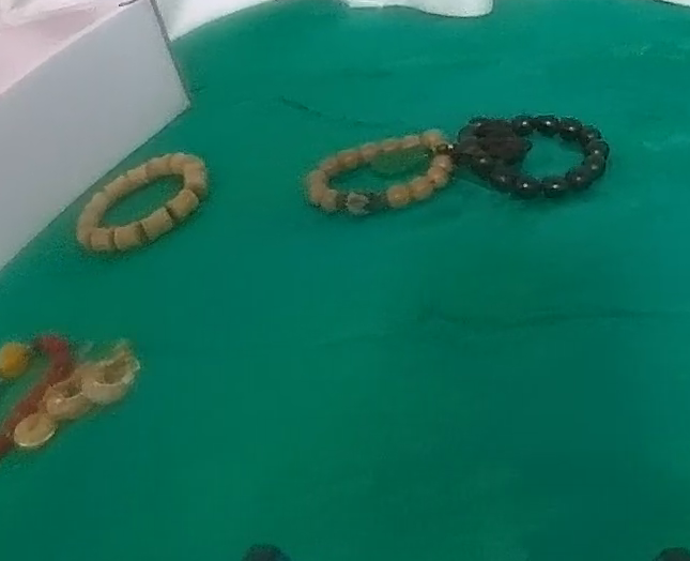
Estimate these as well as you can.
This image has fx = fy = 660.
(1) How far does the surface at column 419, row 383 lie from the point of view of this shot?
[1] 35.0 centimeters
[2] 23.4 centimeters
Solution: 2
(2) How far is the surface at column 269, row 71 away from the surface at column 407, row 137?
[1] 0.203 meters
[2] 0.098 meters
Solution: 1
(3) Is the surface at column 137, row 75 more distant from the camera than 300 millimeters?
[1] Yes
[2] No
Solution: 1
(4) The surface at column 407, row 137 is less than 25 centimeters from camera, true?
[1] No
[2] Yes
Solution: 1
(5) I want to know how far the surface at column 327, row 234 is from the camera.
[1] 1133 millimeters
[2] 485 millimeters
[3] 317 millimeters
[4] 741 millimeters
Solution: 3
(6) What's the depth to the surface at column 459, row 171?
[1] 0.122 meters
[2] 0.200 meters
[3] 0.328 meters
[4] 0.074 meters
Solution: 3
